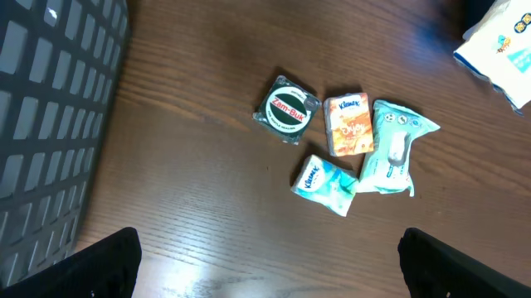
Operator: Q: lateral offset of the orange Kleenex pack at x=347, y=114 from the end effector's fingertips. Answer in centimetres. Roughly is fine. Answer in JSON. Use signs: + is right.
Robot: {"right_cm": 10}
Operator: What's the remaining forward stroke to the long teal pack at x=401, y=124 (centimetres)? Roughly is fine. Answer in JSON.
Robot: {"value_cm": 24}
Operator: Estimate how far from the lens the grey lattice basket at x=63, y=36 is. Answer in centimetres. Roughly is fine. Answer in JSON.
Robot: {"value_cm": 18}
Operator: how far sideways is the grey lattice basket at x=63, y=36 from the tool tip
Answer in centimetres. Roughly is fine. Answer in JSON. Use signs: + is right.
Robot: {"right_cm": -13}
